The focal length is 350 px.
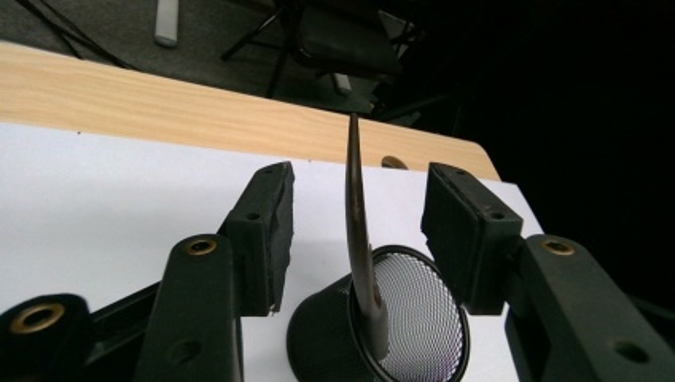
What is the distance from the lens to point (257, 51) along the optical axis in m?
1.440

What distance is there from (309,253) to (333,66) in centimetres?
79.1

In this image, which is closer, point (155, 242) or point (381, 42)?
point (155, 242)

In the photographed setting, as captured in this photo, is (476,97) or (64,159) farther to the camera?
(476,97)

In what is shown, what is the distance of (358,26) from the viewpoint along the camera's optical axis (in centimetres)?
107.1

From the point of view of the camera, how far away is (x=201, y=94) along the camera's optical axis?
1.205 ft

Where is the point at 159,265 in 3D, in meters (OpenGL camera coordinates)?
(-0.125, -0.052, -0.243)

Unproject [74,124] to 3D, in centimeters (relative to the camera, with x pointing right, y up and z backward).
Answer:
(-21.7, 5.5, -28.3)

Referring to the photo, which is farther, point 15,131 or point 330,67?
point 330,67

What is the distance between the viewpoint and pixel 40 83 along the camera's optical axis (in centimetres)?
28.6

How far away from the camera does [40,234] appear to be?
217 millimetres

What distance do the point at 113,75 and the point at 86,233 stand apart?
17.4cm

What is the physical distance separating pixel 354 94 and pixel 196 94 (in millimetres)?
1318

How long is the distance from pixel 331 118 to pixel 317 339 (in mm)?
301

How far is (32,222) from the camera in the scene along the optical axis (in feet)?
0.716

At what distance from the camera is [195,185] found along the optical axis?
0.288 m

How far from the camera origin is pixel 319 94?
1.487 meters

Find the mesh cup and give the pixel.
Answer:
(414, 317)
